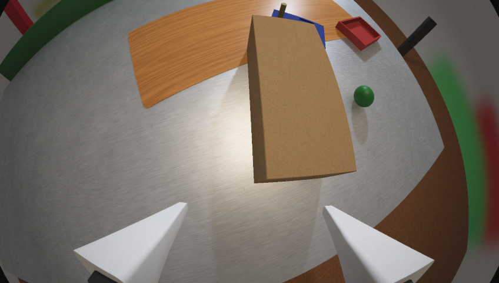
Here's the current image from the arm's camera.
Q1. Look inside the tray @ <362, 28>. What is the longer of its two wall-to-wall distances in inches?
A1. 5.9

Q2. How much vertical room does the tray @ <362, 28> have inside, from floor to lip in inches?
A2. 0.7

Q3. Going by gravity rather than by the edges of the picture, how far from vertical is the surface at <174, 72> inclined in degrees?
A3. 90

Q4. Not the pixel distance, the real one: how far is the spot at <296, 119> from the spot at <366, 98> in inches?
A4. 7.6

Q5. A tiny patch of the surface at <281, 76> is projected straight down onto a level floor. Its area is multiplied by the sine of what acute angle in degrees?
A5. 90

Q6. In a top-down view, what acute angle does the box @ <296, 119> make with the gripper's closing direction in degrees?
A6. 86

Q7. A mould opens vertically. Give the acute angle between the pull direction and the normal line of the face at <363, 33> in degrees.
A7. 0

